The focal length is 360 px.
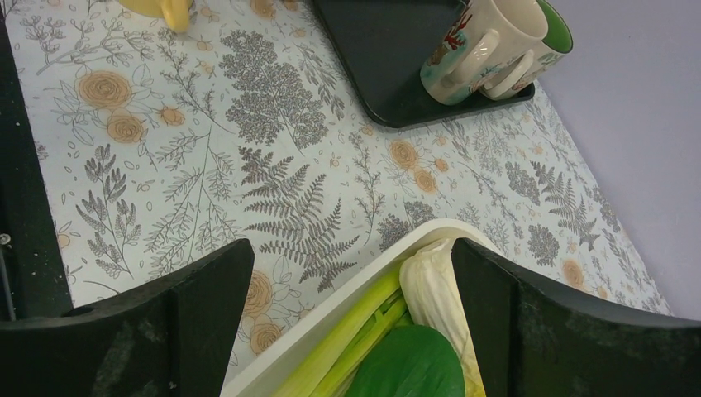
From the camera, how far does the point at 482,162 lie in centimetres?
48.5

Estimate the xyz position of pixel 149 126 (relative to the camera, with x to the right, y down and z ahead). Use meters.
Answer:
(-0.180, -0.067, 0.313)

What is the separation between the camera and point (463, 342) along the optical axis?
10.86 inches

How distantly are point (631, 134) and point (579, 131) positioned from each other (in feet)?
0.252

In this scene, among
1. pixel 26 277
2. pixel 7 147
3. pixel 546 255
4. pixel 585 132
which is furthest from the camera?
pixel 585 132

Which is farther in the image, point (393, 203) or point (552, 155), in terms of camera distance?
point (552, 155)

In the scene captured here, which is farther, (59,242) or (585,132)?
(585,132)

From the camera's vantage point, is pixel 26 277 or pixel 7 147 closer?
pixel 26 277

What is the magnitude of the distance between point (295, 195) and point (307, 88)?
0.133 m

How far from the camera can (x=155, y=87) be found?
328 millimetres

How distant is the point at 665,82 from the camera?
1.635ft

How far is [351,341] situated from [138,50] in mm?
330

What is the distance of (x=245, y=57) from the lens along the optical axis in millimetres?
384

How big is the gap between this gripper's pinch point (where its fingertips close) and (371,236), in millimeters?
220

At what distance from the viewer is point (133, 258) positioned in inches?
10.65

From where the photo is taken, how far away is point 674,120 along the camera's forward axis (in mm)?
501

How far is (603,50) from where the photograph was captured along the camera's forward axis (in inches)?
21.66

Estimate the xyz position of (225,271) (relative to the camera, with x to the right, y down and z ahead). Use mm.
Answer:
(-43, 23, 119)

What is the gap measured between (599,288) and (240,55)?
55.4 centimetres

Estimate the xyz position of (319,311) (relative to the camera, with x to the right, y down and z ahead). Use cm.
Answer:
(-2.2, 7.1, 23.3)

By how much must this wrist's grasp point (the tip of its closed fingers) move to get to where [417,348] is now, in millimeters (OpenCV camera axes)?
(46, 86, 104)

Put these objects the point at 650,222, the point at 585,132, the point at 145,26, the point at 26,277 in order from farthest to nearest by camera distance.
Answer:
the point at 585,132 > the point at 650,222 > the point at 145,26 > the point at 26,277

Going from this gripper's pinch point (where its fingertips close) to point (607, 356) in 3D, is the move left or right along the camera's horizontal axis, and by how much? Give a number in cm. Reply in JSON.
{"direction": "right", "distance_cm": 4.3}

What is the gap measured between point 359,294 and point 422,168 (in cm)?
18.4

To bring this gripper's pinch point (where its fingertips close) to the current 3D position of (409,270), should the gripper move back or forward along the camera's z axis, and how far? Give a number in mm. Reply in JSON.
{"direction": "forward", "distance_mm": 150}

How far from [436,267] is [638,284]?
0.454 metres

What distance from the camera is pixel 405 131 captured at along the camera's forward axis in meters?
0.445
